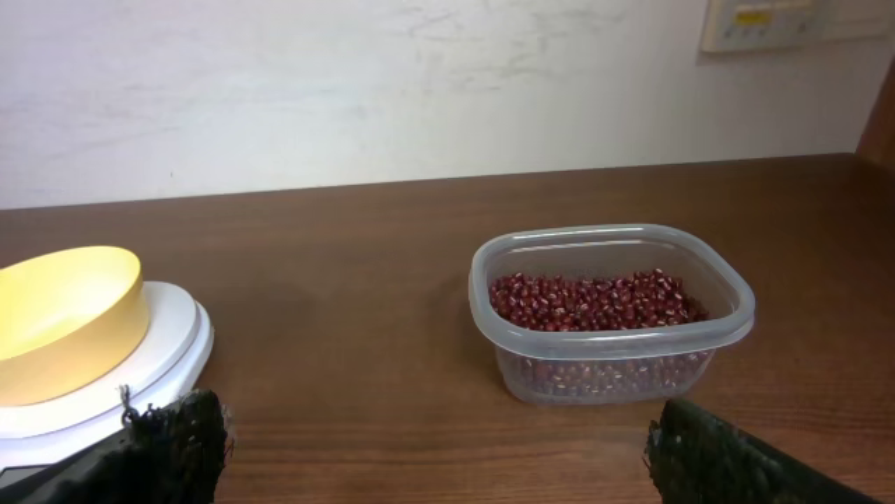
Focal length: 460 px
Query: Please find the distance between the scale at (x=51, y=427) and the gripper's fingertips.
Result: 29.2 cm.
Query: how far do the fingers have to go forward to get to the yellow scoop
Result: 21.3 cm.
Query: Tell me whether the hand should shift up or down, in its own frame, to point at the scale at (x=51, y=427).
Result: Down.
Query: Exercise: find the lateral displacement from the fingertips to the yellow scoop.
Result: Left by 27.5 cm.
